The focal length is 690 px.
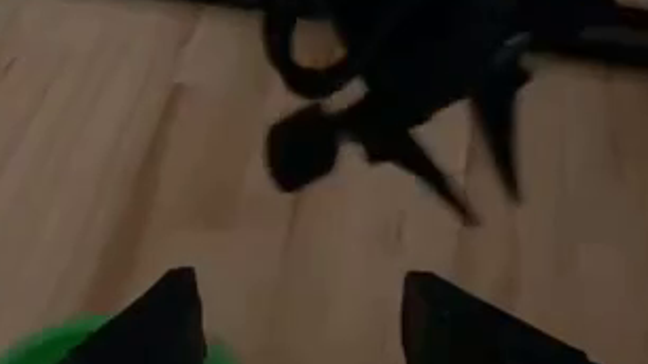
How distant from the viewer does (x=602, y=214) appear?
1.961ft

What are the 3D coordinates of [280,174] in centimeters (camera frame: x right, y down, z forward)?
(-2.4, -0.4, 36.9)

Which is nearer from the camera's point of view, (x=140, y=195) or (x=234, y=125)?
(x=140, y=195)

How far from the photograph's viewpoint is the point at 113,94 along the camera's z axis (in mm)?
635

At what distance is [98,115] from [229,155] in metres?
0.132

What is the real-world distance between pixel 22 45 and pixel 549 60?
1.731 ft

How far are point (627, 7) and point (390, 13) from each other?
1.626 feet

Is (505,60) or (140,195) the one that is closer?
(505,60)

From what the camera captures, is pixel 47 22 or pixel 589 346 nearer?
pixel 589 346

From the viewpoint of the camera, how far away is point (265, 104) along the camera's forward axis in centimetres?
64.0

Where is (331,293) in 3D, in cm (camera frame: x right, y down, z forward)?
(0.4, 8.6, 53.2)

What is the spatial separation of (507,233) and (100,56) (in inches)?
16.33

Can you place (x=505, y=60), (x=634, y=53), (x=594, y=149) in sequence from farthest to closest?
(x=634, y=53) → (x=594, y=149) → (x=505, y=60)

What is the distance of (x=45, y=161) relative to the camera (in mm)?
582

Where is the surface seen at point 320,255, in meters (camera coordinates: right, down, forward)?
(-0.004, 0.058, 0.550)

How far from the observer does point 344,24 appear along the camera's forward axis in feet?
1.145

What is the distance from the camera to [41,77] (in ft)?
2.104

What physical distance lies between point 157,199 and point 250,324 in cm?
13.8

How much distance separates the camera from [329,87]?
1.214 ft

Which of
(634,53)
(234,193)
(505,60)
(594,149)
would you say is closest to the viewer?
(505,60)

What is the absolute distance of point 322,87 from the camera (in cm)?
37.3

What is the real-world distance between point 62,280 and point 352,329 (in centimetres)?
22.7

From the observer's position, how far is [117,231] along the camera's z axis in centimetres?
54.7
